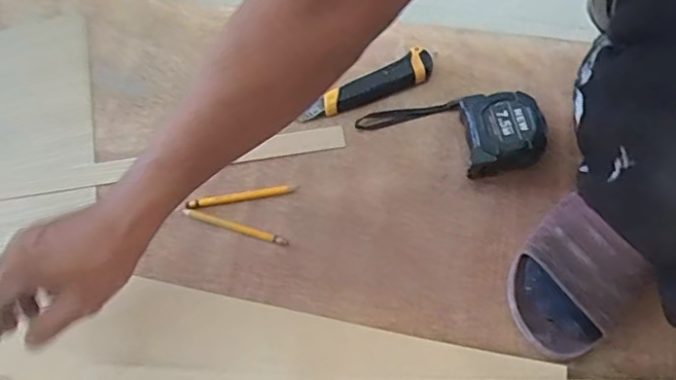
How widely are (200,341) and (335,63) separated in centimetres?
28.1

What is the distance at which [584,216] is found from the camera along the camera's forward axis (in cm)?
49.1

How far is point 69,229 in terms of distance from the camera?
0.401 metres

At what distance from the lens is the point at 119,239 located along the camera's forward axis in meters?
0.394

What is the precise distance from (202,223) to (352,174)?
0.527 feet

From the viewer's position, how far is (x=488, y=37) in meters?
0.642

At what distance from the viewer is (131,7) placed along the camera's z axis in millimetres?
703

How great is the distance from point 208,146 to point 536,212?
0.333 meters

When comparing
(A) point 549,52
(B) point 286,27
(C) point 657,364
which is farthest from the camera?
(A) point 549,52

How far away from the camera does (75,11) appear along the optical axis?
0.699 metres

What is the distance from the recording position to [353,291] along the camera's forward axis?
0.517 meters

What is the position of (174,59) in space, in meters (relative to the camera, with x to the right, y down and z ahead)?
(-0.195, -0.156, 0.659)

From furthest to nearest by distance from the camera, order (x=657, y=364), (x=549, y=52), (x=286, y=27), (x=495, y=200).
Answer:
(x=549, y=52)
(x=495, y=200)
(x=657, y=364)
(x=286, y=27)

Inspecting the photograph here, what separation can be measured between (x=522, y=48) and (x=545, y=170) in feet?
0.548

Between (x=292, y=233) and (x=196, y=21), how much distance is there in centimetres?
31.9

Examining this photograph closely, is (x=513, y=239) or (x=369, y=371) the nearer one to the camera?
(x=369, y=371)

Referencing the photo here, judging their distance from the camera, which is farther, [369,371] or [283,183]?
[283,183]

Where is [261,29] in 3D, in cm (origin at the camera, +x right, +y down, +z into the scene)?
(-5.0, -10.4, 35.6)

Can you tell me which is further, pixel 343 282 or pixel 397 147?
pixel 397 147

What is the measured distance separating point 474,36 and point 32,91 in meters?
0.516

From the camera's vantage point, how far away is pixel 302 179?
0.575 metres

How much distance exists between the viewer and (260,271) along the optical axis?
53.1cm

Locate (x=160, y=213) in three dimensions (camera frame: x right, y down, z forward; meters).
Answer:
(-0.128, 0.017, 0.398)
